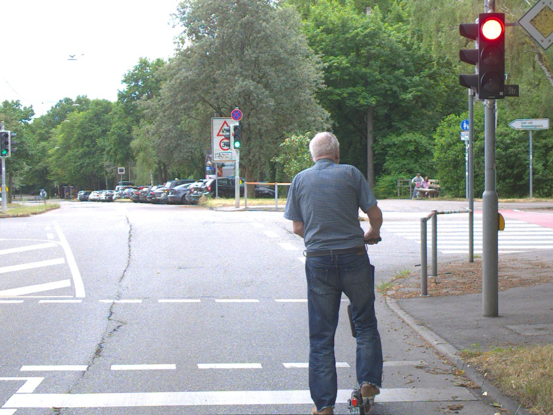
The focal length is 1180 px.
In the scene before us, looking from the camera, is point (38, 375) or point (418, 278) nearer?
point (38, 375)

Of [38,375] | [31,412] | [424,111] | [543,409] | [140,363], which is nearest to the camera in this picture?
[543,409]

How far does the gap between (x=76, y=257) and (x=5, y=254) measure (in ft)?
4.72

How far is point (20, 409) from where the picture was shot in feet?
26.0

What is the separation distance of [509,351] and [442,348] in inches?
29.9

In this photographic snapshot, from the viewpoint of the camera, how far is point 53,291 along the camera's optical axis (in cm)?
1531

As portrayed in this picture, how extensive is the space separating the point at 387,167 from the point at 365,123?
2.84 m

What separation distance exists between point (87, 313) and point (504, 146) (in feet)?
91.2

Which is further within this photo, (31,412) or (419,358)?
(419,358)

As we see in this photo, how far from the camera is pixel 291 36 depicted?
179 feet

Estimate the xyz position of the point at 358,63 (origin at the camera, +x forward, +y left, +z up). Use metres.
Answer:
(60.01, -4.17, 7.26)

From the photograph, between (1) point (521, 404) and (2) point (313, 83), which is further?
(2) point (313, 83)

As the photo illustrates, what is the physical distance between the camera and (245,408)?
26.2 feet

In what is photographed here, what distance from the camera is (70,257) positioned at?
811 inches

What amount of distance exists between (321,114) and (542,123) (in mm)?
13492

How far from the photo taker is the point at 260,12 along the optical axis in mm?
51187

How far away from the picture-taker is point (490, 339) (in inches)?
423

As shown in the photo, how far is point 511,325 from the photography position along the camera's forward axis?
1169cm

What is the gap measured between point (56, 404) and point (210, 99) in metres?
45.3

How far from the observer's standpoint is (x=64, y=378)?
9123mm

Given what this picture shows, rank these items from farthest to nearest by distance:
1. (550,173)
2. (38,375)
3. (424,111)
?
(424,111) > (550,173) > (38,375)

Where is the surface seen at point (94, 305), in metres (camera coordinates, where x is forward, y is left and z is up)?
(13.73, 2.10, -1.13)

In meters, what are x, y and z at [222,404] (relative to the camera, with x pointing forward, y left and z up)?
(8.16, 0.38, -1.35)
